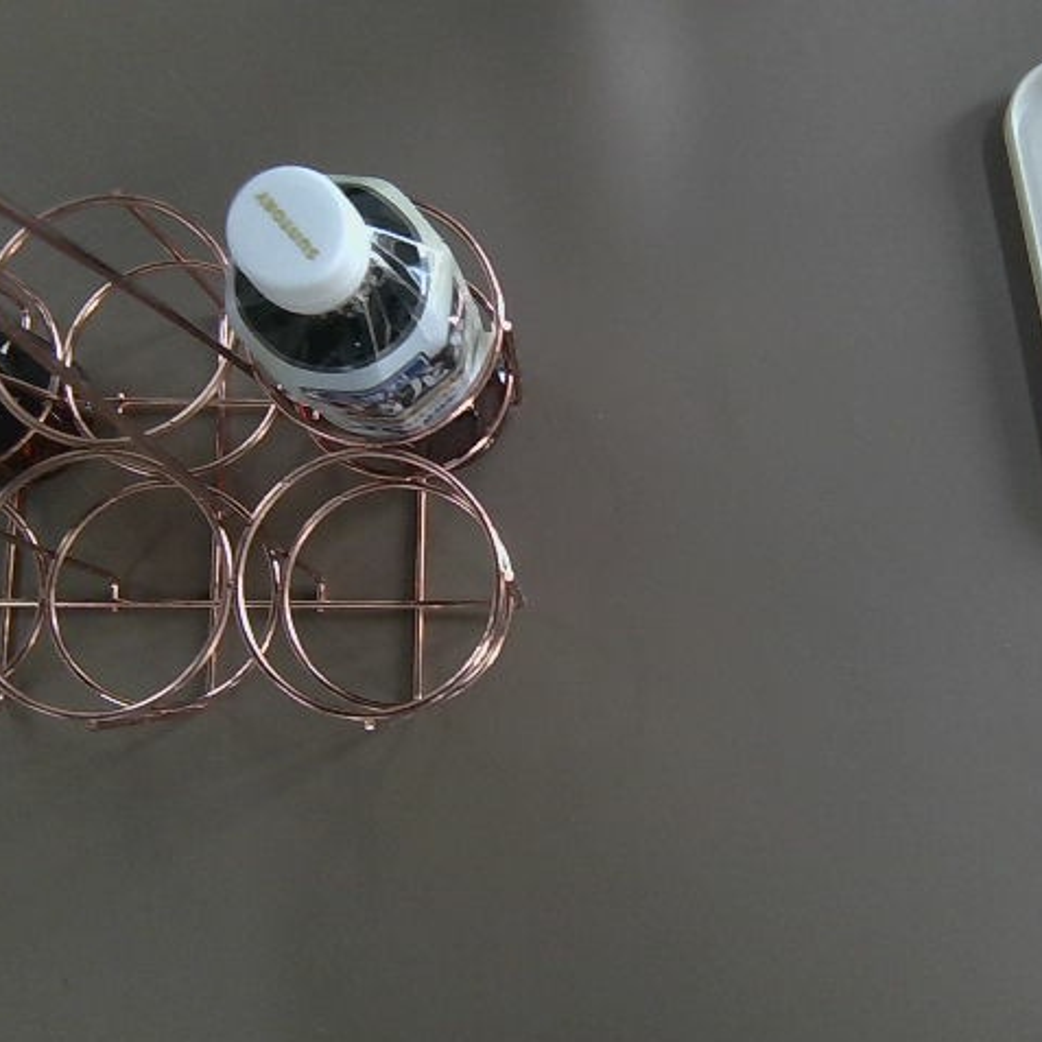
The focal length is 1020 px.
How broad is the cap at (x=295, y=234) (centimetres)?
3.4 cm

